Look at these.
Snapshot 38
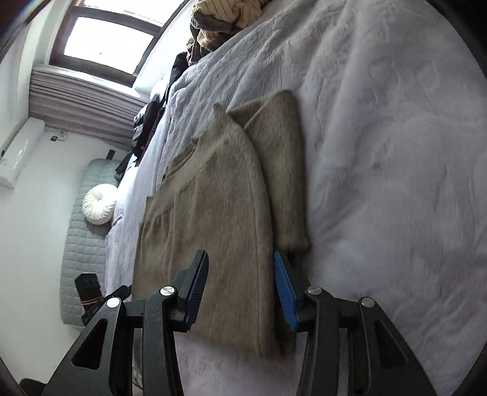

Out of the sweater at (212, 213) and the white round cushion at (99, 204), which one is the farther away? The white round cushion is farther.
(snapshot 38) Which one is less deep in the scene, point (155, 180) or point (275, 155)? Point (275, 155) is nearer.
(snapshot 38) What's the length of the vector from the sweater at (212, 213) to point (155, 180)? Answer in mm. That's roughly 396 mm.
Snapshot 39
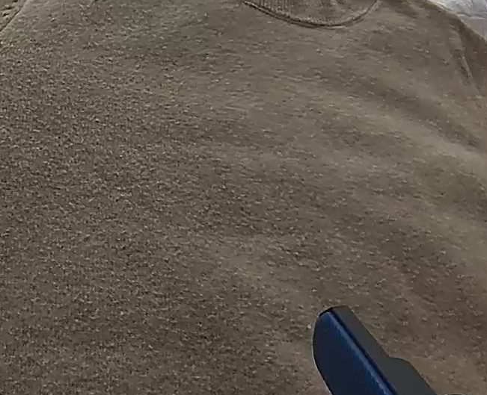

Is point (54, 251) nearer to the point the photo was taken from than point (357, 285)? yes
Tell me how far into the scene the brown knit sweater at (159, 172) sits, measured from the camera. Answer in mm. Somewhere near 213 mm.
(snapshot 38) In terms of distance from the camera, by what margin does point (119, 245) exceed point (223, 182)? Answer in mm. It's 525 mm farther away.
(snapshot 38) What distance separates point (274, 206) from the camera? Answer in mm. Maybe 142 mm.
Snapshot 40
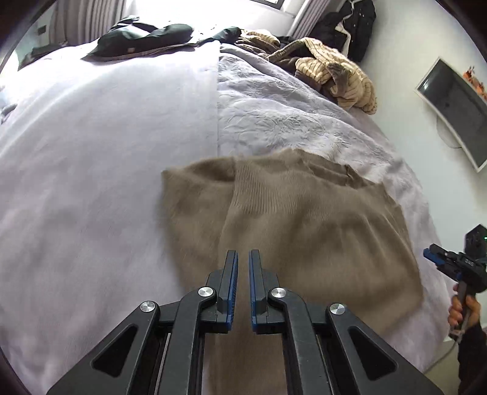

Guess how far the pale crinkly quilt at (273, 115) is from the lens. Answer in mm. 318 mm, roughly.
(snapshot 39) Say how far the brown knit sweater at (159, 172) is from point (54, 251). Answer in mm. Close to 62 mm.
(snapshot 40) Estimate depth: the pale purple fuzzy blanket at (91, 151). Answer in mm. Roughly 169 mm from the viewpoint.
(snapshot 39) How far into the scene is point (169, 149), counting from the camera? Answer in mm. Around 221 mm.
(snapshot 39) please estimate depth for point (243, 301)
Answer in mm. The camera is 196 mm from point (243, 301).
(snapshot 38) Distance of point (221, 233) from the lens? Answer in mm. I'd say 177 mm.
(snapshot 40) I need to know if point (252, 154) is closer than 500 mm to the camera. yes
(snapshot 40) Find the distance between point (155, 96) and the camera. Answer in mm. Its depth is about 258 mm.
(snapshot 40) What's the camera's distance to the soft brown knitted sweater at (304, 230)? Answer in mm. Looks like 201 mm.
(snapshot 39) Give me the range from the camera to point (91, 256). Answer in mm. Roughly 184 mm.
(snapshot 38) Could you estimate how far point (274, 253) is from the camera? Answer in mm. I'd say 125 mm.
